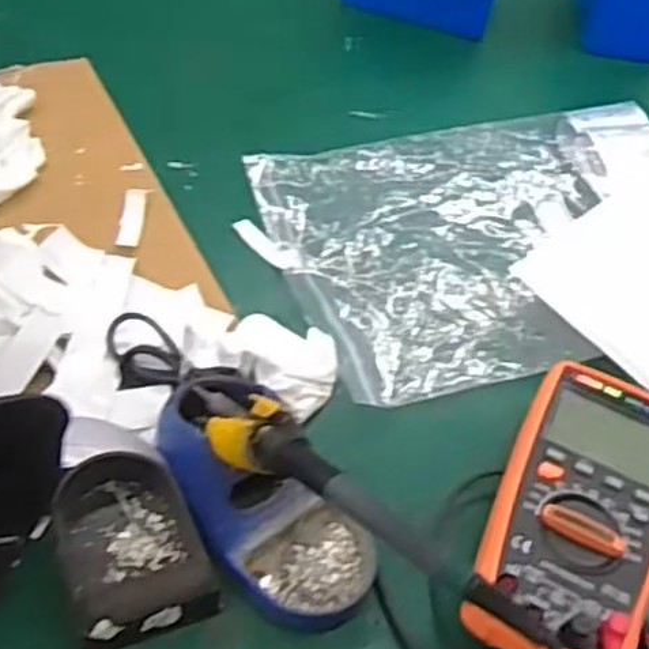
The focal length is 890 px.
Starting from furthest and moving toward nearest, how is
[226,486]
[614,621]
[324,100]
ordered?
[324,100] > [226,486] > [614,621]

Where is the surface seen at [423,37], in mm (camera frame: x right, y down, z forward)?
(91, -268, 838)

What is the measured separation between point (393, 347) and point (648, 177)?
25.8 centimetres

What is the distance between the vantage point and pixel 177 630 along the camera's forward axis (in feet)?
1.517

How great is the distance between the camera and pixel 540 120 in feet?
2.479

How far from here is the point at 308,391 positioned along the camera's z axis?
568 millimetres

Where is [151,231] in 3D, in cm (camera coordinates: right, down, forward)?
(-12.8, -6.8, 64.6)

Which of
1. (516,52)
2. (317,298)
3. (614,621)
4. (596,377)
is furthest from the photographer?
(516,52)

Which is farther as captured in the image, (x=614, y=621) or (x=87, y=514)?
(x=87, y=514)

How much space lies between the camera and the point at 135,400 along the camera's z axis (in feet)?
1.808

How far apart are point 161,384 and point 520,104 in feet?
1.486

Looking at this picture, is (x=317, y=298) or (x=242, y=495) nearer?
(x=242, y=495)

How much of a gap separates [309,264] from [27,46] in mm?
354

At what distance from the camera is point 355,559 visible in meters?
0.501

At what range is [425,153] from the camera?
0.724m

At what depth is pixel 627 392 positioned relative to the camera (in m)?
0.555

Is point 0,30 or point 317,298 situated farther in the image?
point 0,30

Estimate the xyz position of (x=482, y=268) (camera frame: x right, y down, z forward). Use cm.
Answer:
(11.2, -4.0, 65.2)

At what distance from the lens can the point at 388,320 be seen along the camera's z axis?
61.8 centimetres

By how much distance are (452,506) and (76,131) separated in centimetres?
41.7

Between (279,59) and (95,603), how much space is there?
517 mm

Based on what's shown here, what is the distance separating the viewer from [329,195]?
681 mm

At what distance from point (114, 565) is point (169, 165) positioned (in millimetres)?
335
